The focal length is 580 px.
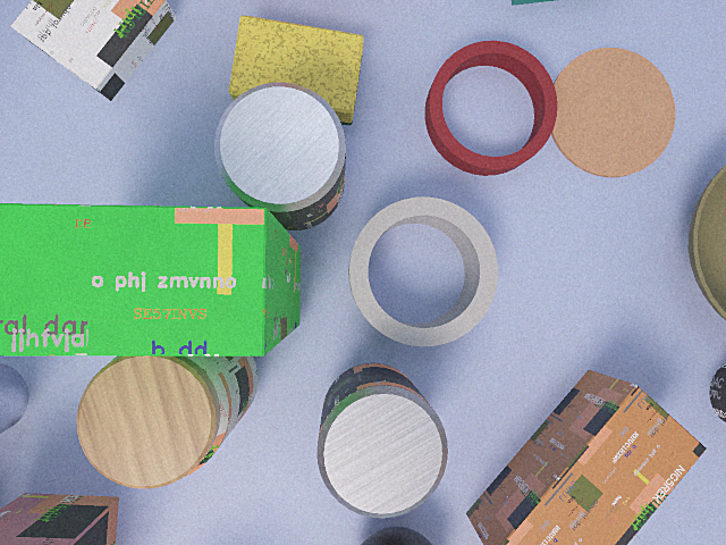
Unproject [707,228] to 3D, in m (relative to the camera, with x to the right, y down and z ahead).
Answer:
(0.266, -0.034, 0.439)

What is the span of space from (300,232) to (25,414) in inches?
9.33

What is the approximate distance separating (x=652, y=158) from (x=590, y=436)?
0.726 ft

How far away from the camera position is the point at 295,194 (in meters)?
0.322

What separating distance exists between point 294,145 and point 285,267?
6.9 cm

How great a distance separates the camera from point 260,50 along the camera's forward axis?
40.2 centimetres

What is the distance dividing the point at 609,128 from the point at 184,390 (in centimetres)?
35.9

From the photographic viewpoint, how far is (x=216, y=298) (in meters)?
0.225

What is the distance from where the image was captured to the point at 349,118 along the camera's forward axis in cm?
41.7

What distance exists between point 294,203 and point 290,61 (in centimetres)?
13.5

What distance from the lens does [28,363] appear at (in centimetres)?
42.1

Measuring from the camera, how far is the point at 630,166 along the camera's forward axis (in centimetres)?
44.0

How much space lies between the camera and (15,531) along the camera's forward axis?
0.354 meters

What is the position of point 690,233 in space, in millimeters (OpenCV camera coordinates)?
(234, -28, 407)

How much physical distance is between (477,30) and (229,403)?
1.081 feet

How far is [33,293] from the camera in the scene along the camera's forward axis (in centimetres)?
22.2

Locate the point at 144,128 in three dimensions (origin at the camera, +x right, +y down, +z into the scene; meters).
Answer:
(-0.162, -0.106, 0.430)

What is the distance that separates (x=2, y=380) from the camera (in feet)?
1.285
